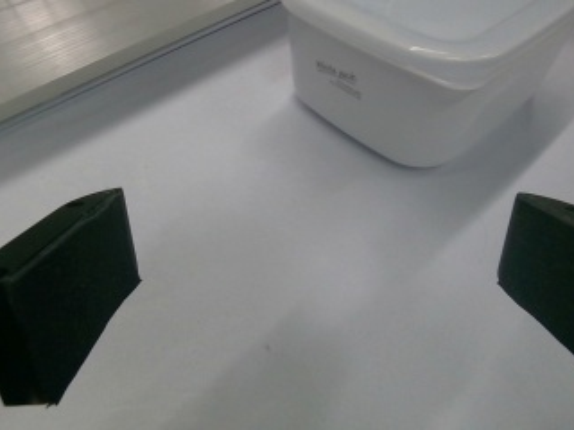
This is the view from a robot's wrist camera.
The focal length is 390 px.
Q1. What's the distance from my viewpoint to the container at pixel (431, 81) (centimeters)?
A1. 14.3 cm

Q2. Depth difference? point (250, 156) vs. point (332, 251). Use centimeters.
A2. 3.7 cm

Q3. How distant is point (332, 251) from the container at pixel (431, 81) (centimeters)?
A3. 7.6 cm

